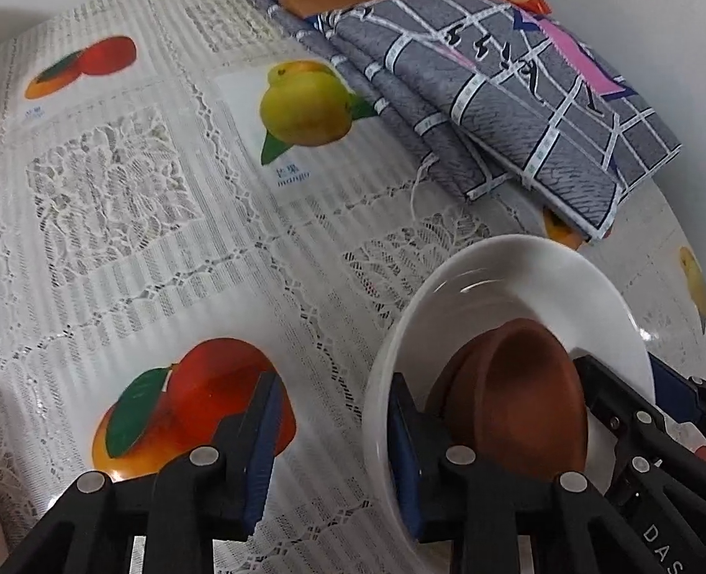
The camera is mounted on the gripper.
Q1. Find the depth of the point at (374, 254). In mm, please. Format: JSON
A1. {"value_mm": 172}

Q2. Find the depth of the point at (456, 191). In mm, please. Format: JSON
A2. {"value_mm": 186}

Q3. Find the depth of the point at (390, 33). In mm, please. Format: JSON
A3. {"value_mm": 165}

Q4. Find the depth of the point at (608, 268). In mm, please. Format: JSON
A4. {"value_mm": 209}

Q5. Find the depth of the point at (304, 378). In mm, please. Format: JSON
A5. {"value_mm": 146}

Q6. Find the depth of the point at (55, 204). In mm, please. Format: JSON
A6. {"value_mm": 142}

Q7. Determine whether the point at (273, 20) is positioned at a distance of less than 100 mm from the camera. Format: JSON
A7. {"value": false}

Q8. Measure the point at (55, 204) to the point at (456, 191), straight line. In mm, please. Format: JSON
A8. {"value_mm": 203}

